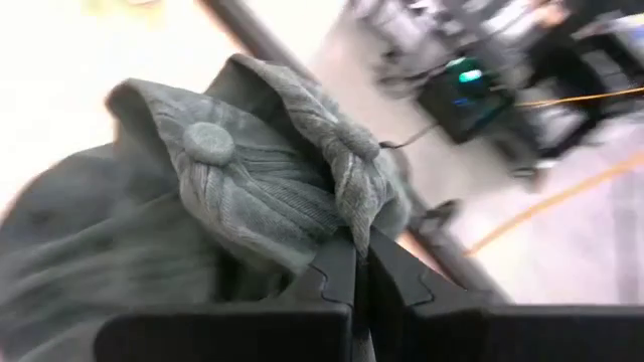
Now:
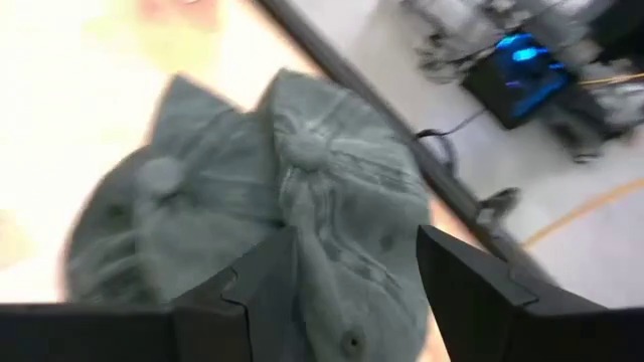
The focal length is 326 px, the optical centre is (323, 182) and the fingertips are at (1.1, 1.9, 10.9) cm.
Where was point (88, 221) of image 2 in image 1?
[9, 230]
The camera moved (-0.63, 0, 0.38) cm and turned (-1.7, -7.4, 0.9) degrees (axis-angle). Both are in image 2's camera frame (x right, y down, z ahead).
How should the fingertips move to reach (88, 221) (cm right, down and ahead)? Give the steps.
Same point in image 1: (9, 230)
Lens distortion: small
With the camera's turn undone = (9, 230) rotated by (1.7, 7.4, -0.9) degrees = (83, 220)
Parallax in x = 83 - 88 = -5 px, too small to triangulate
Estimated depth ≈ 19.6 cm
Right of the camera ≈ -14.4 cm
Down from the camera ≈ 2.4 cm
From the fingertips = (right, down, depth) - fingertips = (-14.4, 2.4, 19.6) - (1.1, 1.9, 10.9) = (-15.5, 0.5, 8.7) cm
Would closing now pinch that exact spot? no
